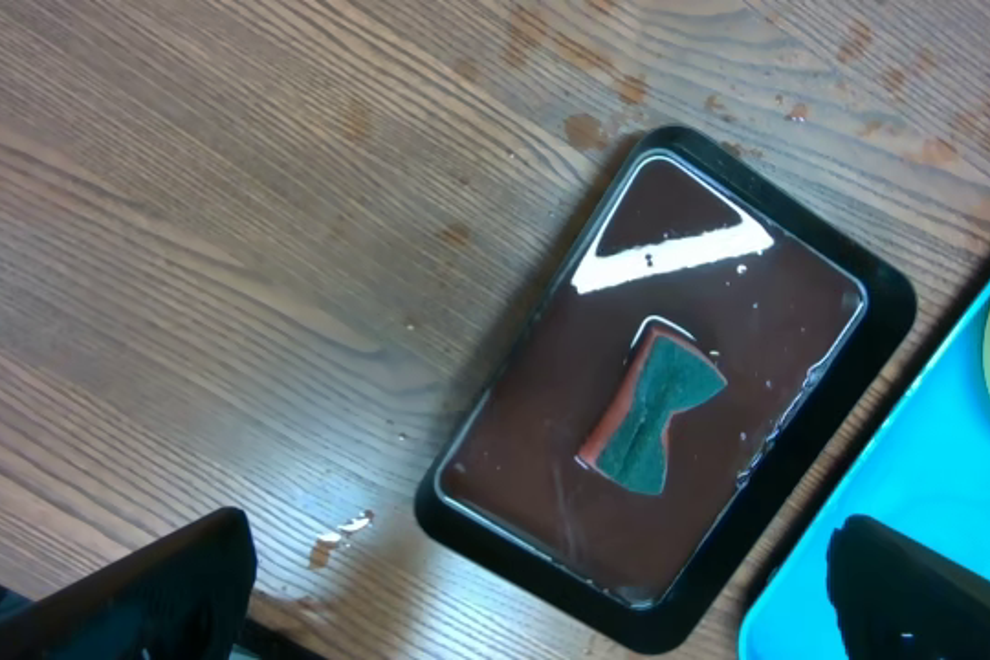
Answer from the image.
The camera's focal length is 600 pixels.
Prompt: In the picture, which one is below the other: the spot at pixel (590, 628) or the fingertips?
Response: The spot at pixel (590, 628) appears below the fingertips in the picture.

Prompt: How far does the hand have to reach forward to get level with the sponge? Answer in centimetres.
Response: Measured along the approach axis, the fingertips are short of the sponge by 24.6 cm.

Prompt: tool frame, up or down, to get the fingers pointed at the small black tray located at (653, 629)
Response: In gripper coordinates, the vertical direction toward the small black tray located at (653, 629) is down.

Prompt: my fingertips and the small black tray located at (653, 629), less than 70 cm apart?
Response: yes

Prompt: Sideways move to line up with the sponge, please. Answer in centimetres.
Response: For the fingers to line up with the sponge, the hand should shift 8.1 cm right.

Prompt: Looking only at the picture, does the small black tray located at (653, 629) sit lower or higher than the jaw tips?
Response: The small black tray located at (653, 629) is lower in the picture.

